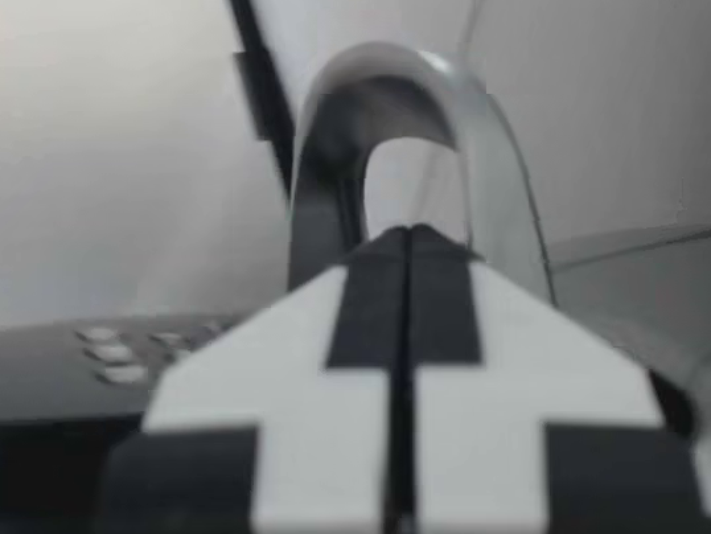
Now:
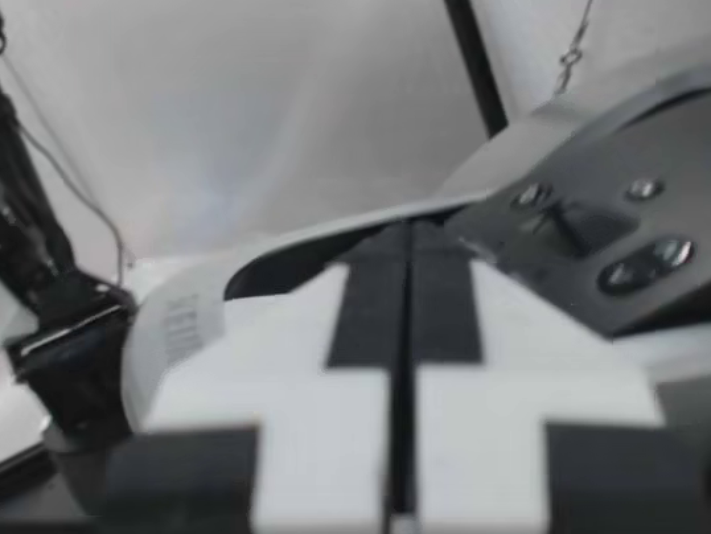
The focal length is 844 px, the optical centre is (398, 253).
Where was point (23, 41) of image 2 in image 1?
out of view
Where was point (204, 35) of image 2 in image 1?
[41, 249]
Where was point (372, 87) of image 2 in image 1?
[212, 307]
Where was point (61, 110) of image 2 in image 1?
out of view
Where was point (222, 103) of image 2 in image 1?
[55, 318]
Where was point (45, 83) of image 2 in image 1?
out of view
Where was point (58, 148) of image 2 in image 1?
out of view
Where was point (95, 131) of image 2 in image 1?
out of view
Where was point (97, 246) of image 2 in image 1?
out of view
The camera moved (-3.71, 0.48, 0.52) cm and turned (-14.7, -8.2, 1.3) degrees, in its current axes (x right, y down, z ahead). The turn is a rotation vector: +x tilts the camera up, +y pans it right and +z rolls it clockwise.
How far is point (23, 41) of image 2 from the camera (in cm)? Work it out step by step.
In image 1: out of view, so can't triangulate
Estimated depth: about 78.5 cm
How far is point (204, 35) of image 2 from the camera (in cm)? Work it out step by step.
In image 1: (41, 249)
Lens distortion: small
With the camera's turn undone = (41, 249) rotated by (14.7, 8.2, -1.3) degrees = (165, 39)
Parallax in x = 165 - 204 = -39 px
Pixels from centre = 165 - 398 = -233 px
Depth = (focal length * move right - pixels from centre * move ahead) / parallax = (844 * (-3.71) - (-233) * 0.52) / (-39) = (-3131.24 - (-121.16)) / (-39) = -3010.08 / (-39) = 77.2 cm
